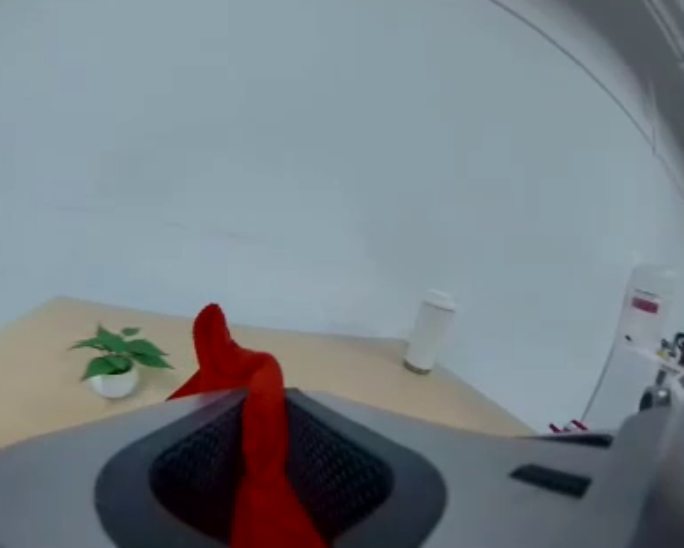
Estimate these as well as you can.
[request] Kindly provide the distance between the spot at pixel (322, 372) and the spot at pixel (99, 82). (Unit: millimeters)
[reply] approx 1016 millimeters
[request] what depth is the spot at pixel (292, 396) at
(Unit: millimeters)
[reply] I'd estimate 99 millimeters.
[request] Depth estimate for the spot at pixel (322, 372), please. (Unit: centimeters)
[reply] Close to 52.6 centimeters.
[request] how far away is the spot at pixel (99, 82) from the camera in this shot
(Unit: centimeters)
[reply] The depth is 46.1 centimeters.
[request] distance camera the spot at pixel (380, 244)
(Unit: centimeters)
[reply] That's 79.7 centimeters.
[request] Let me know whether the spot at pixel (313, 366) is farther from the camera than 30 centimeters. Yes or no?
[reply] Yes
